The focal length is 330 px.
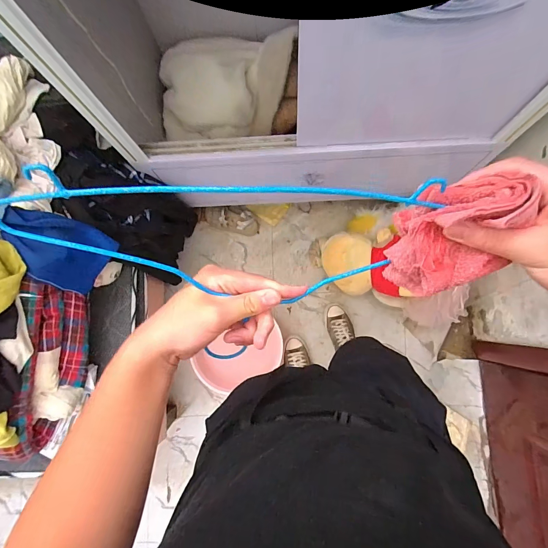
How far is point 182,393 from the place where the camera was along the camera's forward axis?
1.37 m

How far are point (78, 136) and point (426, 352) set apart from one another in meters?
1.44

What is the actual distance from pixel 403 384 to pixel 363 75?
116.0 centimetres

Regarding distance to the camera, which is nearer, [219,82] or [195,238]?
[219,82]

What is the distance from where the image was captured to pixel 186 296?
1.062 ft

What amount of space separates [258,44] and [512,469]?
178.8 centimetres

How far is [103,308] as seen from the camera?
1035mm

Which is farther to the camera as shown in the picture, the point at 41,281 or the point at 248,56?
the point at 248,56

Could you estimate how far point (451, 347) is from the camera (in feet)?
4.46

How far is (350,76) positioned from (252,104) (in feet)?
1.47

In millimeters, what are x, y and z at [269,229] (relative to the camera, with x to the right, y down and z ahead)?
(-19, -195, 1454)

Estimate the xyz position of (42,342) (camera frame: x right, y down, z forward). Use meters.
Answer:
(-0.598, 0.176, 0.857)

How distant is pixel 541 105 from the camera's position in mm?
781

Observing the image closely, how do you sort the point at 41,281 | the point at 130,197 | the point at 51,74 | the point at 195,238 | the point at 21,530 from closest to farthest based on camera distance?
the point at 21,530
the point at 51,74
the point at 41,281
the point at 130,197
the point at 195,238

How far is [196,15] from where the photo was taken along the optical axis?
1.13m

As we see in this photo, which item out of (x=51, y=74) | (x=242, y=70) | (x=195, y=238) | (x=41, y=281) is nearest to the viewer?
(x=51, y=74)

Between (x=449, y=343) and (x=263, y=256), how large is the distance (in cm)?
85.5

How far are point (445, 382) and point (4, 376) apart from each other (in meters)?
1.47

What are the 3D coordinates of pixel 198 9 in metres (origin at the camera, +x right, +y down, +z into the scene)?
(-0.253, -0.891, 1.120)

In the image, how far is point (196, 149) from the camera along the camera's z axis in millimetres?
1015

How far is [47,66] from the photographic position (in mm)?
641

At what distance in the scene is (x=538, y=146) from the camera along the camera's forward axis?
0.91m
